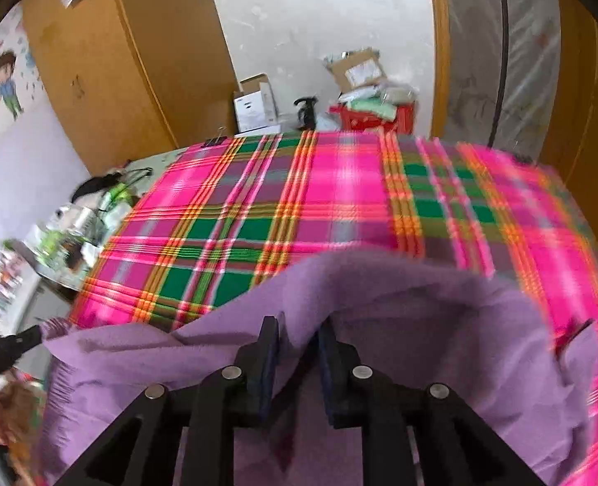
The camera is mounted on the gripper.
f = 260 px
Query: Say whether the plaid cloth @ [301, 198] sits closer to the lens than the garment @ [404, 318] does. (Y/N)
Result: N
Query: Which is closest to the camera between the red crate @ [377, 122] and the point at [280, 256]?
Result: The point at [280, 256] is closer to the camera.
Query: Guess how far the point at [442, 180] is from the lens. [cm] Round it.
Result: Close to 29 centimetres.
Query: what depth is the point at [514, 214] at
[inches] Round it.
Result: Its depth is about 9 inches.
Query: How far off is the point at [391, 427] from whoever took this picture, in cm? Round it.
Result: Approximately 5 centimetres.
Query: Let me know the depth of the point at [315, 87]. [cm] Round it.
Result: I'd estimate 104 centimetres.
